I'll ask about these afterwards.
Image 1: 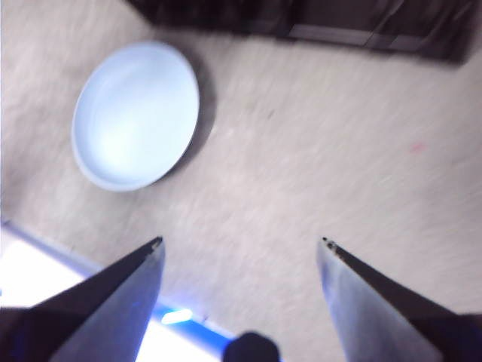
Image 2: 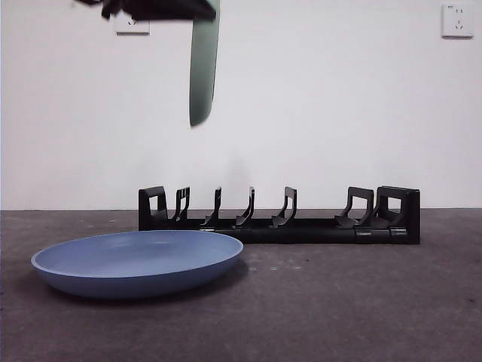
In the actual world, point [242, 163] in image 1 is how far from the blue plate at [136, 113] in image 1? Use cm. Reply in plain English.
Roughly 17.6 cm in a straight line.
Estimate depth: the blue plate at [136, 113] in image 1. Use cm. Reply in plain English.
46.8 cm, roughly.
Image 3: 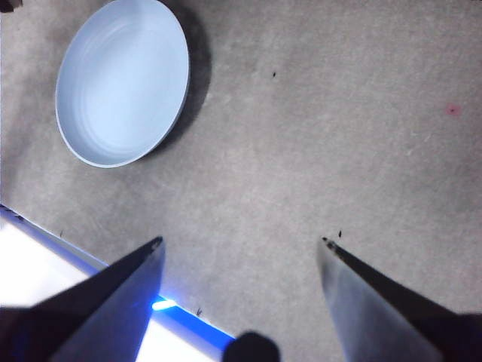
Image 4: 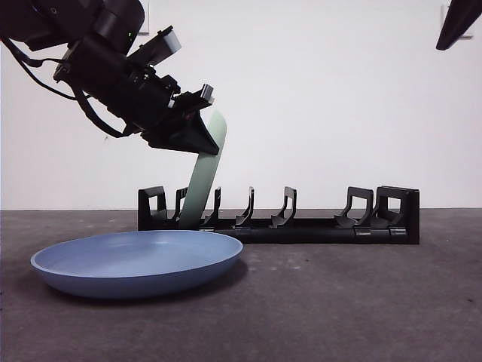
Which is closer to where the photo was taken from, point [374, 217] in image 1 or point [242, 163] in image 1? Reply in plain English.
Point [374, 217] in image 1, I think.
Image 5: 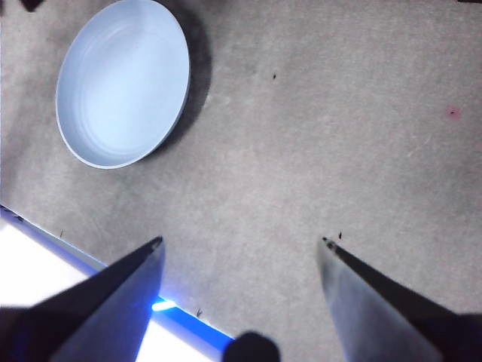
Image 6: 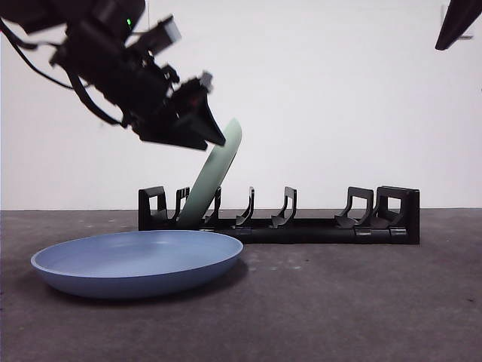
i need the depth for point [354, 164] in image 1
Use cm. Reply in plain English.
Point [354, 164] in image 1 sits about 35.5 cm away.
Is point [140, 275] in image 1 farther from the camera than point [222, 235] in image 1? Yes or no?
No
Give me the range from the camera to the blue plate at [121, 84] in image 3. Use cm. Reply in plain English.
About 41.5 cm.
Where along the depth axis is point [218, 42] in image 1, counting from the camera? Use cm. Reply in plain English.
The depth is 44.5 cm.
